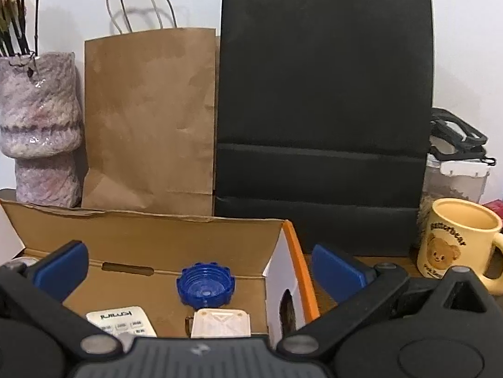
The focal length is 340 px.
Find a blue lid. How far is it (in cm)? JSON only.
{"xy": [204, 284], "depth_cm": 29.6}
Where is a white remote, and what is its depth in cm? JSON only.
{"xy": [119, 321], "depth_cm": 23.6}
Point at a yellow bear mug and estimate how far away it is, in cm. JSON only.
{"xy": [463, 245], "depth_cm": 27.0}
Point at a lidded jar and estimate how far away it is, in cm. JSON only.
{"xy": [454, 176], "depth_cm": 33.4}
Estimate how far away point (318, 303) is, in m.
0.29
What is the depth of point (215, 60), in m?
0.43
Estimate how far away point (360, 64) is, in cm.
33.2
